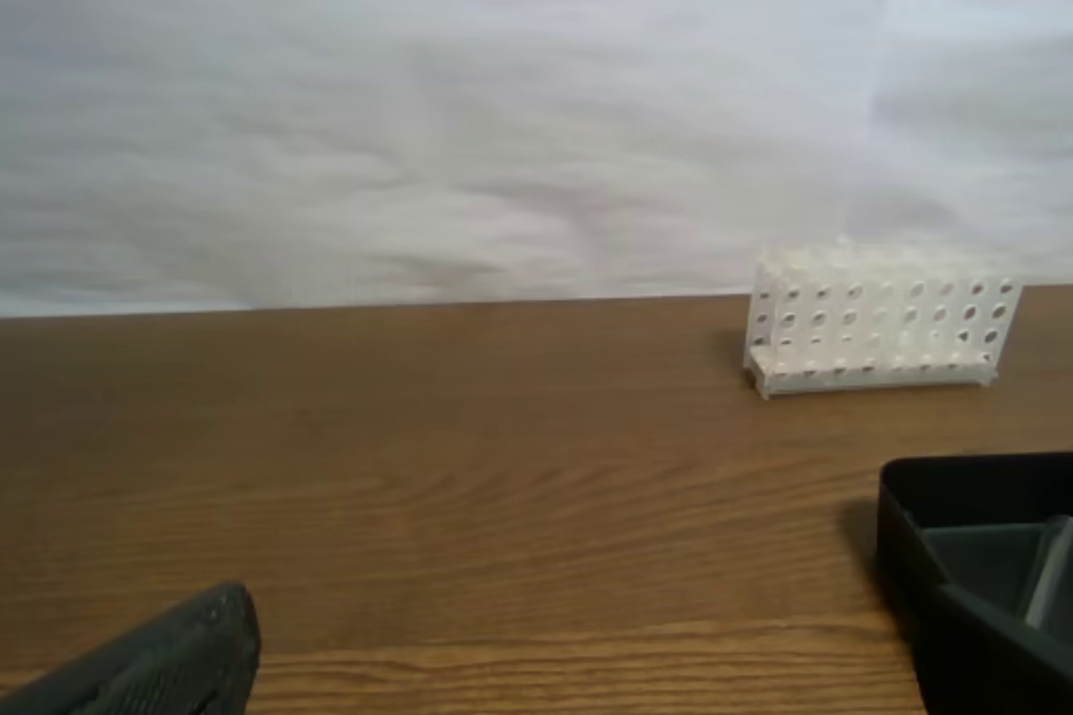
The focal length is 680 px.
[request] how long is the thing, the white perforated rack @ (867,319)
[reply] Approximately 18.4 centimeters
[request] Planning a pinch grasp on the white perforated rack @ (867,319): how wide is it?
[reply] Approximately 9.7 centimeters
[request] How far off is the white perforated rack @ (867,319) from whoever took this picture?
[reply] Approximately 46.4 centimeters
